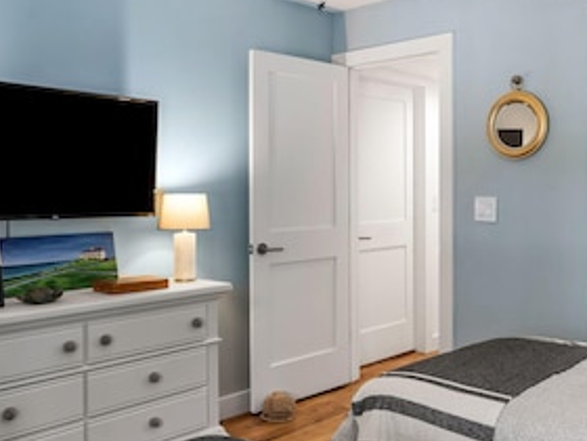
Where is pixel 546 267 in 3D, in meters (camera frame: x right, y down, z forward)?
(1.32, 0.24, 3.25)

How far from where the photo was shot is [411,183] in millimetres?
5041

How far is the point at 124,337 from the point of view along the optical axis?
2953 millimetres

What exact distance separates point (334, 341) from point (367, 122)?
1.62m

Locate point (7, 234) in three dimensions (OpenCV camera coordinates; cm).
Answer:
(-124, 5, 302)

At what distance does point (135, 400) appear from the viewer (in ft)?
9.87

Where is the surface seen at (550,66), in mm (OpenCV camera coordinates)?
(1340, -803, 3193)

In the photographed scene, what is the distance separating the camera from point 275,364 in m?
3.85

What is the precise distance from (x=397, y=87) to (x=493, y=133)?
5.20 ft

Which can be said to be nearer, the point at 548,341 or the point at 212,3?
the point at 548,341

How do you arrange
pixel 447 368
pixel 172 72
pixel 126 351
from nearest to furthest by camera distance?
pixel 447 368, pixel 126 351, pixel 172 72

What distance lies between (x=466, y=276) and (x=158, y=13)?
2223 millimetres

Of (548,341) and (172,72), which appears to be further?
(172,72)

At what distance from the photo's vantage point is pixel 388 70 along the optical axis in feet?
15.3

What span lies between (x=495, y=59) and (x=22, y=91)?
236cm

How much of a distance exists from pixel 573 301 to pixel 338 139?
1724mm

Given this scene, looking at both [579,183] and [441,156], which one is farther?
[441,156]

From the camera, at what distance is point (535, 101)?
323 centimetres

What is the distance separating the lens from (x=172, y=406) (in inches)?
123

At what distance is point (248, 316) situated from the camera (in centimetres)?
390

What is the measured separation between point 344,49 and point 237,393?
228 cm

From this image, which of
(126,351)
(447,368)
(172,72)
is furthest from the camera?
(172,72)

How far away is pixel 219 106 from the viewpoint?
375 cm
